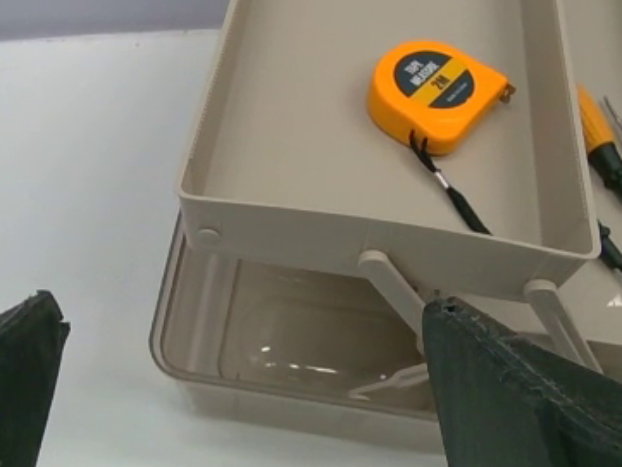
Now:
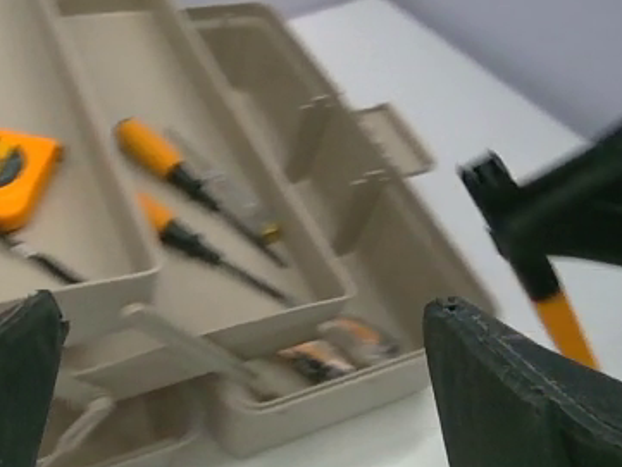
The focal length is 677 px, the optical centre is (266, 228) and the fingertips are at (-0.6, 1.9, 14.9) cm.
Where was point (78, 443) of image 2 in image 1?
[409, 385]
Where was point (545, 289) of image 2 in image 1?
out of view
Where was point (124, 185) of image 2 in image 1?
[579, 149]
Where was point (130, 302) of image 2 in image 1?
[542, 277]
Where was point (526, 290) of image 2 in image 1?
out of view
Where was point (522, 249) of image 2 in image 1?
out of view
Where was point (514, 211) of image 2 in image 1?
out of view
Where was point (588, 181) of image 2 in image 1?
out of view
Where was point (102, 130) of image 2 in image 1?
[570, 82]
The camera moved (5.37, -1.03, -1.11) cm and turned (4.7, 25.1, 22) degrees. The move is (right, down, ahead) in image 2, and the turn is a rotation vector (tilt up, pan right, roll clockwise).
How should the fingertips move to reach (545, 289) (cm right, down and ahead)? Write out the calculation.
Match in image 1: out of view, so can't triangulate
Depth by eye ≈ 29.4 cm
Right of the camera = (x - centre x) * depth / focal length = (545 - 266) * 29.4 / 677 = 12.1 cm
Down from the camera = (y - centre y) * depth / focal length = (289 - 228) * 29.4 / 677 = 2.6 cm
Offset = (right, down, depth) - fingertips = (12.1, 2.6, 29.4) - (-0.6, 1.9, 14.9) = (12.7, 0.7, 14.5) cm
Between the fingers? no
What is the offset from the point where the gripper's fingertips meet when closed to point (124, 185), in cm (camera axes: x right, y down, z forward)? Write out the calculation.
Match in image 1: (579, 149)
Lens distortion: small
With the camera's turn undone = (579, 149) rotated by (-4.7, -25.1, -22) degrees = (231, 161)
Disparity in x = 231 - 124 = 107 px
Pixels from centre = 231 - 266 = -35 px
Depth = (focal length * move right - pixels from centre * move ahead) / disparity = (677 * 5.37 - (-35) * (-1.11)) / 107 = (3635.49 - 38.85) / 107 = 3596.64 / 107 = 33.6 cm
Right of the camera = (x - centre x) * depth / focal length = (124 - 266) * 33.6 / 677 = -7.0 cm
Down from the camera = (y - centre y) * depth / focal length = (185 - 228) * 33.6 / 677 = -2.1 cm
Offset = (right, down, depth) - fingertips = (-7.0, -2.1, 33.6) - (-0.6, 1.9, 14.9) = (-6.4, -4.0, 18.7) cm
Between the fingers? no
